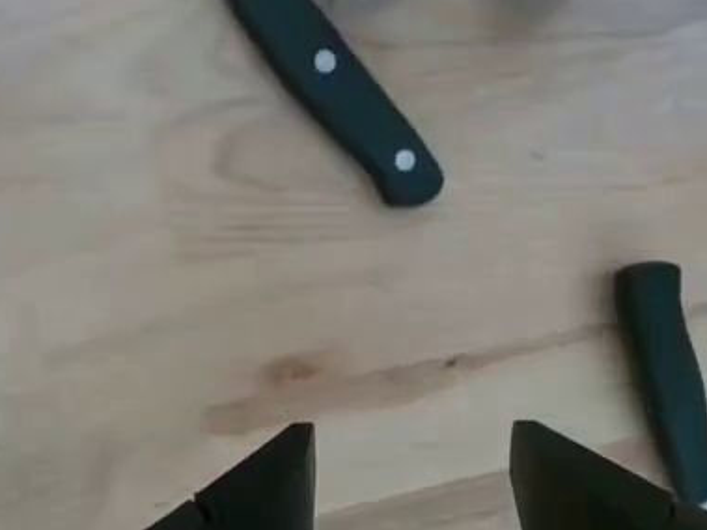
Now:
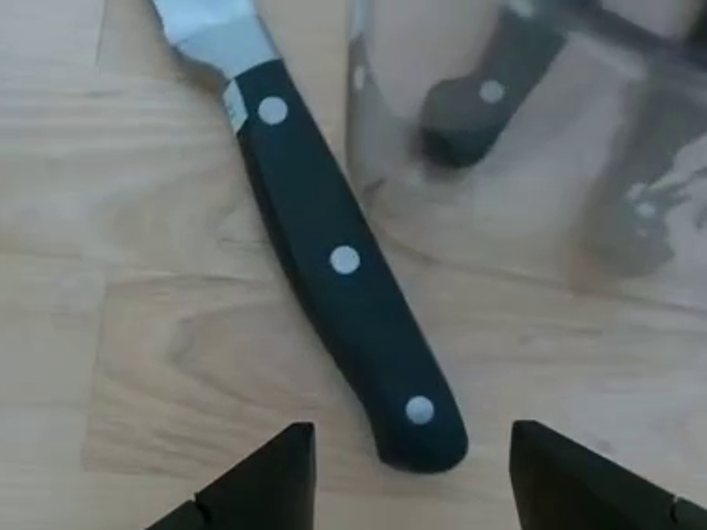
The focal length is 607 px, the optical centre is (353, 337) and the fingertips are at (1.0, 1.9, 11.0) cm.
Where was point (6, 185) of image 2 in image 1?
[44, 69]
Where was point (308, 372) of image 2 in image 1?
[320, 155]
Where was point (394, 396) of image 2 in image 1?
[386, 155]
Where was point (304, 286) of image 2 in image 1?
[300, 89]
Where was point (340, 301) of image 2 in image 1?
[329, 94]
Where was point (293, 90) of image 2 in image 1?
out of view
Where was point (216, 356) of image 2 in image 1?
[248, 160]
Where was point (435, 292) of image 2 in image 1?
[395, 67]
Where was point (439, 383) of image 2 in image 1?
[415, 137]
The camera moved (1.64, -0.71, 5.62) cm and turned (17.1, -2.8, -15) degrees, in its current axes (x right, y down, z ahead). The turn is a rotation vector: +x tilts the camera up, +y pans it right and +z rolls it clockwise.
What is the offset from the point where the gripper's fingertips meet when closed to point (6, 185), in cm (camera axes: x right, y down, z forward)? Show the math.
Match in image 1: (44, 69)
Lens distortion: small
Without the rotation = (44, 69) rotated by (-17.1, 2.8, 15) degrees = (155, 209)
Shift in x = 155 - 6 = 149 px
Pixels from centre = 155 - 353 = -198 px
Depth = (focal length · move right - pixels from centre · move ahead) / shift = (607 · 1.64 - (-198) · 5.62) / 149 = (995.48 - (-1112.76)) / 149 = 2108.24 / 149 = 14.1 cm
Right of the camera ≈ -8.2 cm
Down from the camera ≈ -3.6 cm
Offset = (right, down, depth) - fingertips = (-8.2, -3.6, 14.1) - (1.0, 1.9, 11.0) = (-9.2, -5.5, 3.1) cm
Is that point where the fingertips would close? no
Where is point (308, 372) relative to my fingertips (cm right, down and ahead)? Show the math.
Match in image 1: (320, 155)
Lens distortion: small
Without the rotation = (320, 155) rotated by (-17.1, 2.8, 15) degrees = (373, 341)
Shift in x = 373 - 308 = 65 px
Pixels from centre = 373 - 353 = 20 px
Depth = (focal length · move right - pixels from centre · move ahead) / shift = (607 · 1.64 - 20 · 5.62) / 65 = (995.48 - 112.4) / 65 = 883.08 / 65 = 13.6 cm
Right of the camera = (x - centre x) · depth / focal length = (308 - 353) · 13.6 / 607 = -1.0 cm
Down from the camera = (y - centre y) · depth / focal length = (372 - 337) · 13.6 / 607 = 0.8 cm
Offset = (right, down, depth) - fingertips = (-1.0, 0.8, 13.6) - (1.0, 1.9, 11.0) = (-2.0, -1.1, 2.6) cm
Is that point where the fingertips would close? no
